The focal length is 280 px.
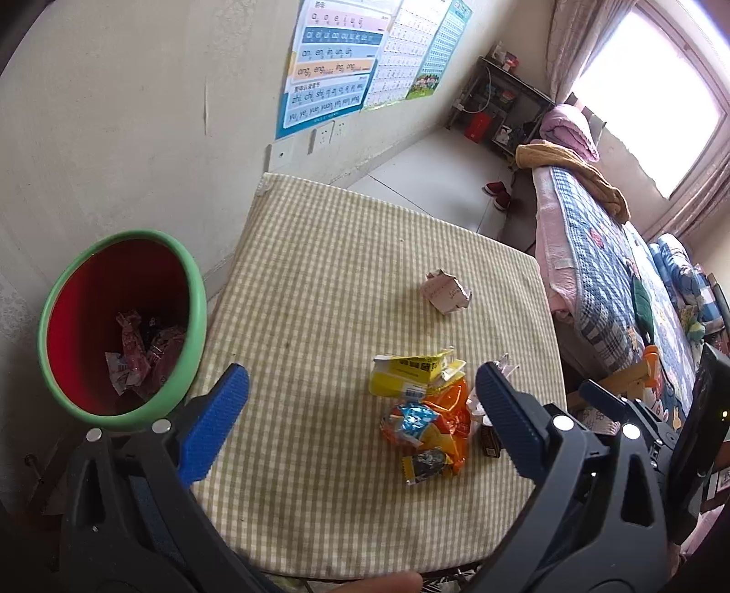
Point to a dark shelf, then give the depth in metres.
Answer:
[497,105], 1.836 metres

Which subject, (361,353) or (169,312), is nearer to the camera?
(361,353)

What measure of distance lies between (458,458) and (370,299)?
0.724ft

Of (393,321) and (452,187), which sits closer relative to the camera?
(393,321)

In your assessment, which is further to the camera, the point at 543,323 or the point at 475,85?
the point at 475,85

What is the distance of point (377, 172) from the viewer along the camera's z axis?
130.6 cm

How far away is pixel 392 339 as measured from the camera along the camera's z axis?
0.34 metres

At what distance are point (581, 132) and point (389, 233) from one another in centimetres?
204.3

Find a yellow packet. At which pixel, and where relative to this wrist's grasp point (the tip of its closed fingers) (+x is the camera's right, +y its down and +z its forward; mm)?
(410, 377), offset (46, 54, 133)

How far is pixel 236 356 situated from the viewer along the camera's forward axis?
0.27 metres

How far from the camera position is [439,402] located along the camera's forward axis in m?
0.27

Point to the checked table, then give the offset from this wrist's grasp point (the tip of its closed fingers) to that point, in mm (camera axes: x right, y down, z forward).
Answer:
[319, 283], offset (-54, -38, 215)

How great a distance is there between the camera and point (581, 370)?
55.3 centimetres

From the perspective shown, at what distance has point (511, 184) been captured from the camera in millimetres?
1767

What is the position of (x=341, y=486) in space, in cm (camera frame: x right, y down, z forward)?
(-2.2, 20.1, 22.8)

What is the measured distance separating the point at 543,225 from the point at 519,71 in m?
2.04

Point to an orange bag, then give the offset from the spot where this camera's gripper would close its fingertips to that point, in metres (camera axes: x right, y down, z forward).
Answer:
(438, 429), offset (0.070, 0.098, 0.100)

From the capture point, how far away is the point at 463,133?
2070 millimetres

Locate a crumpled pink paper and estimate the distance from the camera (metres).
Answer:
(447,291), 0.369 metres

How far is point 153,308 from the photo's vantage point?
37.4 centimetres

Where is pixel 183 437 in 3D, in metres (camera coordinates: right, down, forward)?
(-0.052, 0.044, 0.060)

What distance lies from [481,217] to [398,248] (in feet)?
3.85
